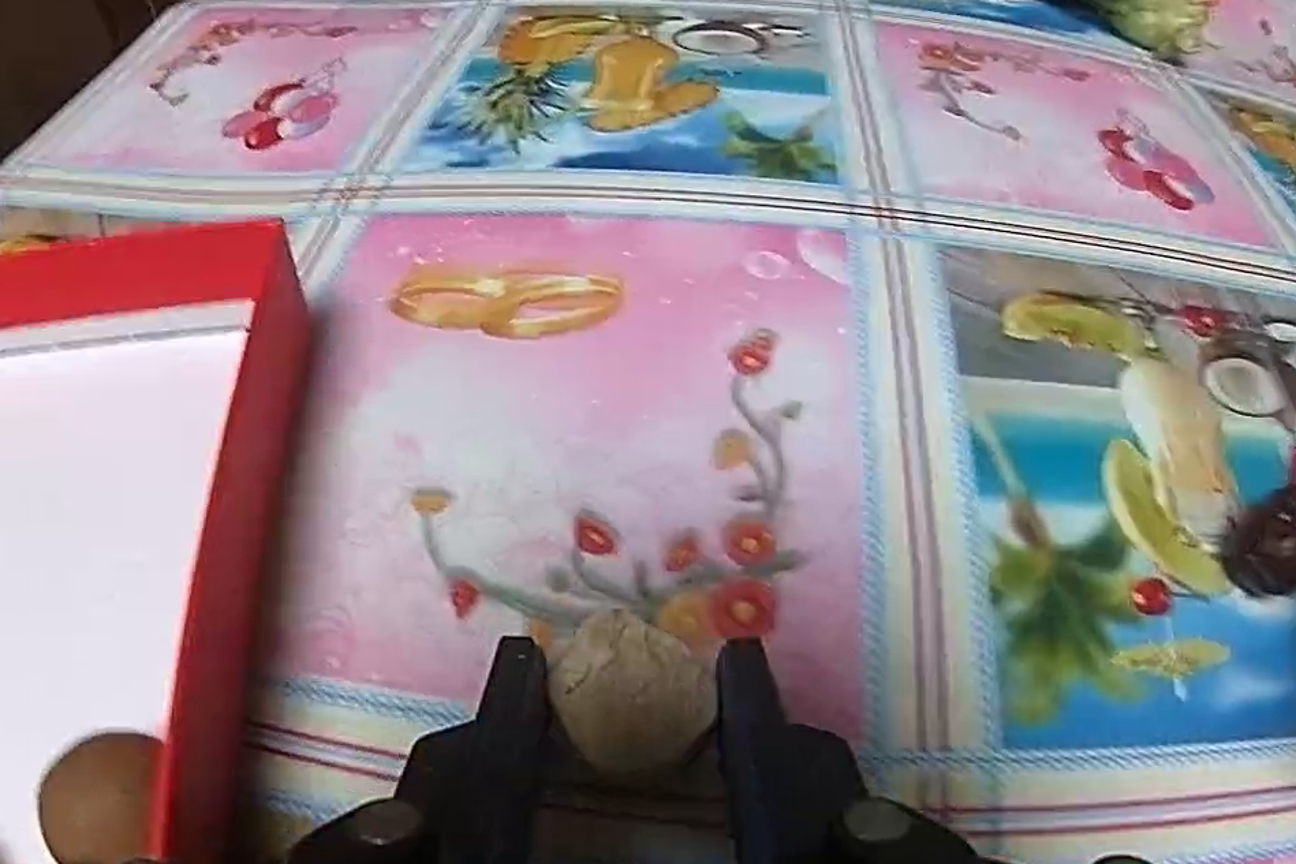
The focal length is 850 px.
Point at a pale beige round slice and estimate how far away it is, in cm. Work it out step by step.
Location: (631, 699)
Edge pixels: (568, 641), (690, 753)
Apparent size = √((690 − 568)² + (753 − 641)²) = 166 px
Physical size ≈ 2.3 cm
Depth = focal length × physical size / apparent size = 850 × 2.3 / 166 = 11.8 cm
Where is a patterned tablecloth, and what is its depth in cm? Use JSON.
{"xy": [583, 396], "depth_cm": 16.8}
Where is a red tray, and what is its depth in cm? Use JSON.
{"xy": [269, 478], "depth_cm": 14.8}
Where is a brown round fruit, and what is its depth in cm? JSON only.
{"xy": [99, 799], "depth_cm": 9.4}
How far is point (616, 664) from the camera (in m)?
0.12
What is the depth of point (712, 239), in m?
0.20
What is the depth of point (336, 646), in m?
0.13
